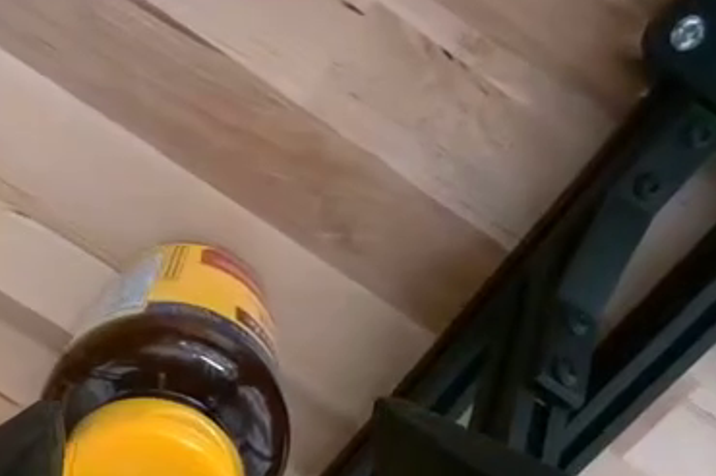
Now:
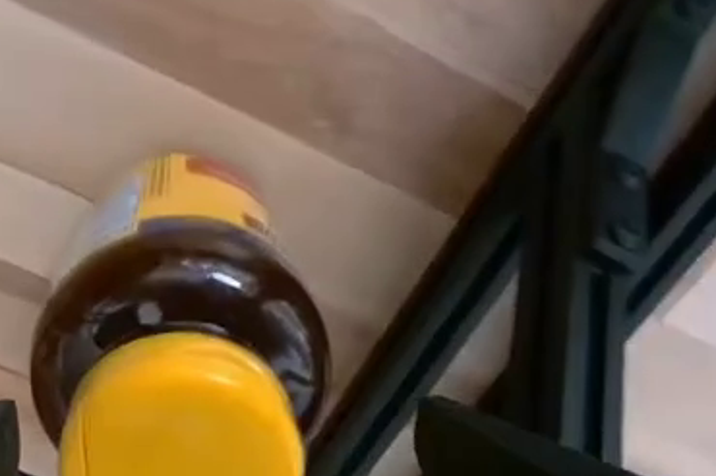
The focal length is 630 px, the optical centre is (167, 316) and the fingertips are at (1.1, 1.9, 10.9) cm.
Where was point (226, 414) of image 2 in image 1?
[190, 473]
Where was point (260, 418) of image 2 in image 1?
out of view
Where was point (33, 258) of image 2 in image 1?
[62, 313]
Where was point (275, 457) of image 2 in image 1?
out of view
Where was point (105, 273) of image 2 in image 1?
[114, 340]
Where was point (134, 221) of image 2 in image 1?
[144, 301]
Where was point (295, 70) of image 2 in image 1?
[305, 187]
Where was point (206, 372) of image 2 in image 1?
[178, 436]
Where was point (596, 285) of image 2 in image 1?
[540, 414]
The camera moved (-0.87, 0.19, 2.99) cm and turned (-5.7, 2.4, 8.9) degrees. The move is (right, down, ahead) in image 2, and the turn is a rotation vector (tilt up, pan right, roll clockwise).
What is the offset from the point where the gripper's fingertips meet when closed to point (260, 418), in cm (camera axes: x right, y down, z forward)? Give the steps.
Match in image 1: out of view, so can't triangulate
Depth by eye: about 11.4 cm
Right of the camera = (x - centre x) * depth / focal length = (260 - 167) * 11.4 / 630 = 1.7 cm
Down from the camera = (y - centre y) * depth / focal length = (418 - 316) * 11.4 / 630 = 1.8 cm
From the fingertips = (right, down, depth) - fingertips = (1.7, 1.8, 11.4) - (1.1, 1.9, 10.9) = (0.6, -0.1, 0.5) cm
Between the fingers? yes
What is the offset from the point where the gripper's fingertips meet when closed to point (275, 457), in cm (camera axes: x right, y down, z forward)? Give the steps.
Match in image 1: out of view, so can't triangulate
Depth by eye: about 11.6 cm
Right of the camera = (x - centre x) * depth / focal length = (275 - 167) * 11.6 / 630 = 2.0 cm
Down from the camera = (y - centre y) * depth / focal length = (457 - 316) * 11.6 / 630 = 2.6 cm
From the fingertips = (right, down, depth) - fingertips = (2.0, 2.6, 11.6) - (1.1, 1.9, 10.9) = (0.9, 0.7, 0.7) cm
Between the fingers? yes
